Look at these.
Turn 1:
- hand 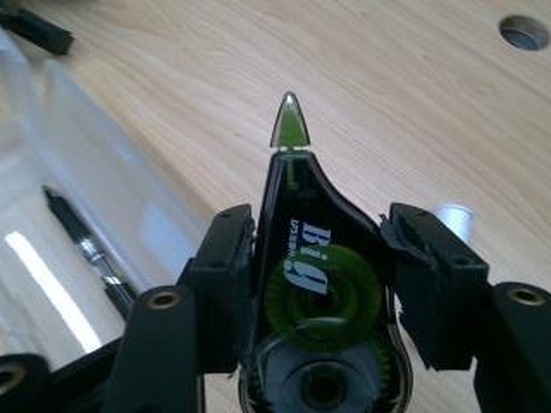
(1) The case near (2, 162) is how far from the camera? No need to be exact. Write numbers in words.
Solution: twenty-eight centimetres
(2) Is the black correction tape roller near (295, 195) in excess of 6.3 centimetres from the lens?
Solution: yes
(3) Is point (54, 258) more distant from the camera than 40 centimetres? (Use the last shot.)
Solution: no
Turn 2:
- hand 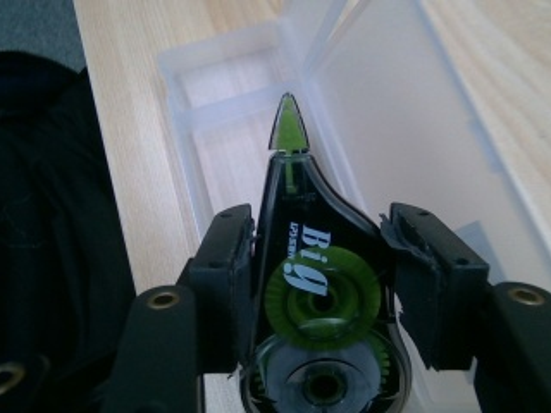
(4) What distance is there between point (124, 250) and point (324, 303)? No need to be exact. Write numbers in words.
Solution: eighteen centimetres
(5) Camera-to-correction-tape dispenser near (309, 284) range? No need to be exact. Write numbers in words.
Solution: nine centimetres
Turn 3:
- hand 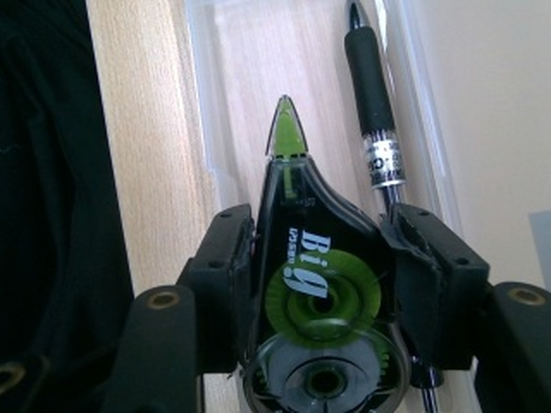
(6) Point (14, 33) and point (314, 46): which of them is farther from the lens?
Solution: point (14, 33)
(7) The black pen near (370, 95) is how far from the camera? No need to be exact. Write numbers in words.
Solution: thirteen centimetres
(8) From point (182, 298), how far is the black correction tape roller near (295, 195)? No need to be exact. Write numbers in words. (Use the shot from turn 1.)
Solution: four centimetres
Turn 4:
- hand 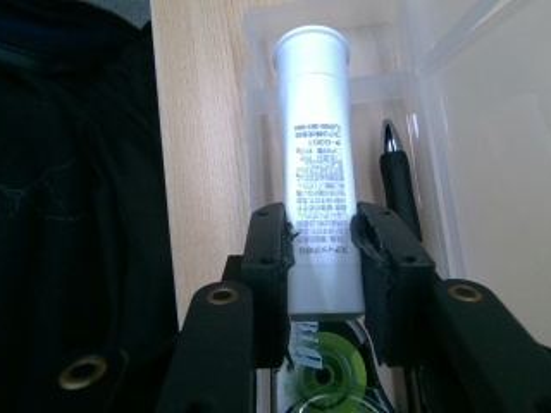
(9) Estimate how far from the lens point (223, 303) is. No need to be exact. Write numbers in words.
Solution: seven centimetres
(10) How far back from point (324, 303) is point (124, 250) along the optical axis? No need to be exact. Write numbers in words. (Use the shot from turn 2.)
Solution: fourteen centimetres
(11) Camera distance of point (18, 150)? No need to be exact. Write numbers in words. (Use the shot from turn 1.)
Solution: twenty-nine centimetres
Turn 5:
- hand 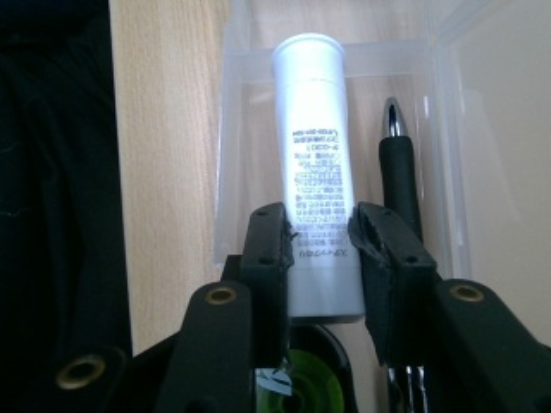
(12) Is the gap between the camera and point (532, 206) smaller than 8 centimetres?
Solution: no
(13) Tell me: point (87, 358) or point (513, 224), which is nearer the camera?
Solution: point (87, 358)
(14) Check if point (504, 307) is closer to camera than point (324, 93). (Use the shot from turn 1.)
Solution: yes
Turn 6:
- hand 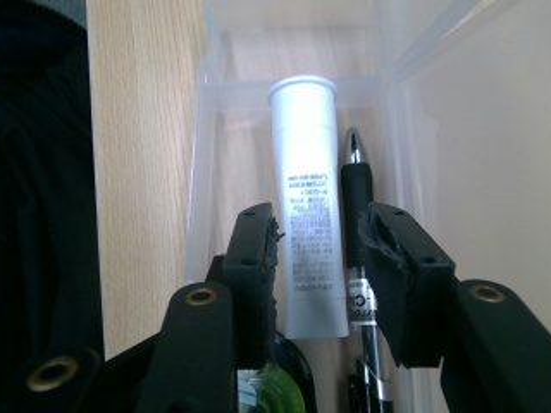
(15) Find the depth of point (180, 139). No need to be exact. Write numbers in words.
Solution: sixteen centimetres
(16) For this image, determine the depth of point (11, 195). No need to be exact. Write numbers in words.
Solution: eighteen centimetres
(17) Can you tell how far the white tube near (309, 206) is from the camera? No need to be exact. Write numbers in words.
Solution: twelve centimetres
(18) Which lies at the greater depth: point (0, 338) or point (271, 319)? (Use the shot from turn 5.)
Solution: point (0, 338)
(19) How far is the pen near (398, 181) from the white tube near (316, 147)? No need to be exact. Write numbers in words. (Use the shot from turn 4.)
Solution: six centimetres
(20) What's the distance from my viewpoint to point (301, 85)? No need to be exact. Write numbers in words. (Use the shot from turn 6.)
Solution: thirteen centimetres
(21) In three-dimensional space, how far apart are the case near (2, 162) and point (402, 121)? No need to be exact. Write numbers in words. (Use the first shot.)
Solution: thirty-one centimetres
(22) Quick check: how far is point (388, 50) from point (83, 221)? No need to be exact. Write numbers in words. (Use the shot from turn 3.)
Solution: fifteen centimetres
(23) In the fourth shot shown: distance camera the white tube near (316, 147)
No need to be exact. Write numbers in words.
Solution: eleven centimetres
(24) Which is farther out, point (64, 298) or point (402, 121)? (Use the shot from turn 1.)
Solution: point (402, 121)
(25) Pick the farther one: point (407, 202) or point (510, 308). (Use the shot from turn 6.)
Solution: point (407, 202)
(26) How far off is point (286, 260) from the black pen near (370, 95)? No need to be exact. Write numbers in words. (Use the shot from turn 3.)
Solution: seven centimetres
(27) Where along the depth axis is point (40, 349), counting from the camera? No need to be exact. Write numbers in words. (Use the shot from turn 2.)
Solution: nineteen centimetres
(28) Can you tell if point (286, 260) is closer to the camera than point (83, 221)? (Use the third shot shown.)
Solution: yes
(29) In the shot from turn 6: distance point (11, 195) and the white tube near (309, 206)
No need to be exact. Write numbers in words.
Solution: fifteen centimetres
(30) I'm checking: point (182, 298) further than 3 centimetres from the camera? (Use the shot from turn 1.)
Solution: yes
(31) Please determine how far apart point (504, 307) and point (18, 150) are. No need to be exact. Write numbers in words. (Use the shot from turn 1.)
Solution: thirty-three centimetres
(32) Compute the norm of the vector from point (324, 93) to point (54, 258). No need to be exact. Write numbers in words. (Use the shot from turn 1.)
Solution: twenty-four centimetres
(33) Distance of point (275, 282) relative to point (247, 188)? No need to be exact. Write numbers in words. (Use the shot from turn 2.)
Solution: twelve centimetres
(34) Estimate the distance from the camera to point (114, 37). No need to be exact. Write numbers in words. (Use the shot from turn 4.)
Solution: thirty-two centimetres
